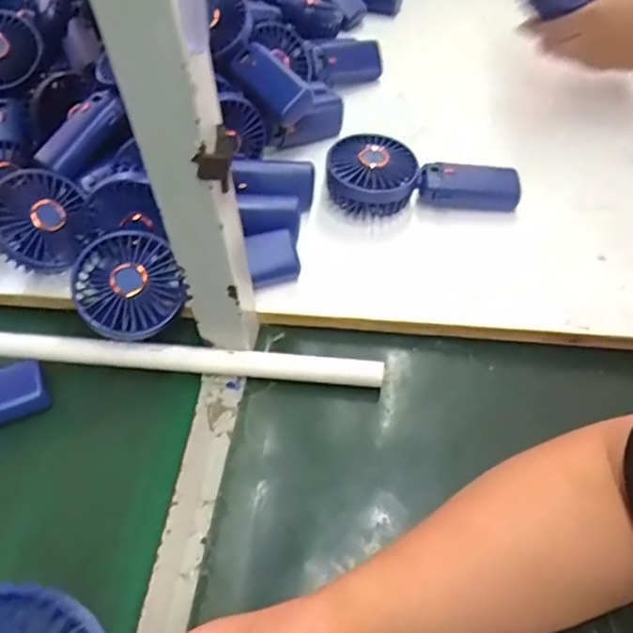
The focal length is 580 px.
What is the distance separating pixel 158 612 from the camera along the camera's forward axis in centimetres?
37.4

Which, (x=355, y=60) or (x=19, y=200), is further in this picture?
(x=355, y=60)

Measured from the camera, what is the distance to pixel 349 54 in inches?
26.97

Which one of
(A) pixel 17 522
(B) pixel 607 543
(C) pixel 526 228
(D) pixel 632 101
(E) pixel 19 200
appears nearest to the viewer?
(B) pixel 607 543

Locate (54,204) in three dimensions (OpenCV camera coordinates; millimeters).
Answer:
(-223, -95, 491)

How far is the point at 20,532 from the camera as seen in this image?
42.7cm

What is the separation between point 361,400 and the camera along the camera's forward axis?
0.457 meters

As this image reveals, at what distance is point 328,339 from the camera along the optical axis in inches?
19.47

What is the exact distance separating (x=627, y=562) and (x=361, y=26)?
721 millimetres

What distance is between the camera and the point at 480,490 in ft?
1.140

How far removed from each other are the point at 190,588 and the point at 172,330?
0.651ft

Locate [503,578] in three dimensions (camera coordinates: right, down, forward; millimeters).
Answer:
(106, 148, 327)

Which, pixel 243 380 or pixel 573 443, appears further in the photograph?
pixel 243 380

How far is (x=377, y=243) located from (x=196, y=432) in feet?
0.771

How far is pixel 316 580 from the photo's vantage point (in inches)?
15.06

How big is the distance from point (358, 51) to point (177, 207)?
43.4 cm

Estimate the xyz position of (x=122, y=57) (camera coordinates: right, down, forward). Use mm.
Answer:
(-93, -124, 278)

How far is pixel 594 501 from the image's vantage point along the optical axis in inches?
13.13

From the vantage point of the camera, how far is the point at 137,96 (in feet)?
0.960

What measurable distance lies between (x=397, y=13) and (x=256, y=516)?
686mm

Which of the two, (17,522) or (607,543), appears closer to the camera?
(607,543)

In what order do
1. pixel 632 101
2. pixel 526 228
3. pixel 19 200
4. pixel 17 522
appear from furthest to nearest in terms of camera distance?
pixel 632 101, pixel 526 228, pixel 19 200, pixel 17 522

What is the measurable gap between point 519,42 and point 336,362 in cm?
39.8
